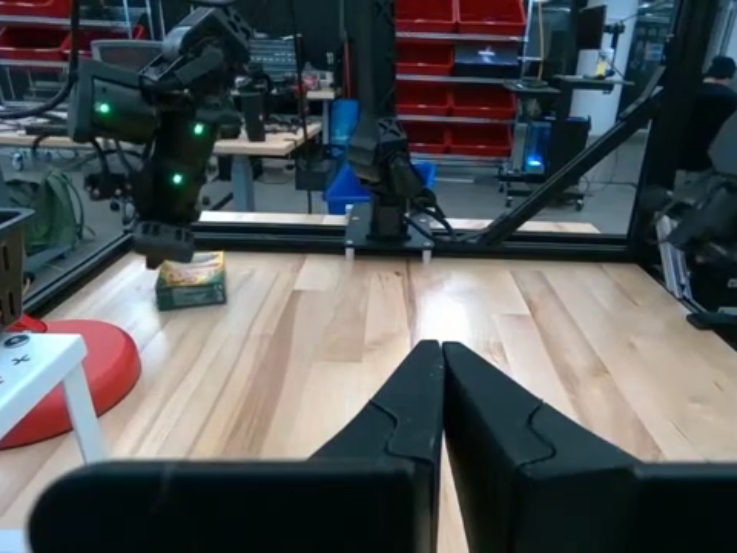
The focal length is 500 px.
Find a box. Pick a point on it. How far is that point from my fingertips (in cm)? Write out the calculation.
Where the fingertips would meet: pixel (443, 368), depth ≈ 11.0 cm
Box: pixel (191, 283), depth ≈ 54.9 cm
Ahead = object depth - fingertip depth = 54.9 - 11.0 = 43.9 cm
Right of the fingertips ≈ -23.8 cm
Down from the fingertips ≈ -1.7 cm
Distance = √(ahead² + right² + down²) = √(43.9² + (-23.8)² + (-1.7)²) = 50.0 cm
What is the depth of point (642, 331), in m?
0.534
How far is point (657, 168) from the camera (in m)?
0.657
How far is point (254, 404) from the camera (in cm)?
40.3
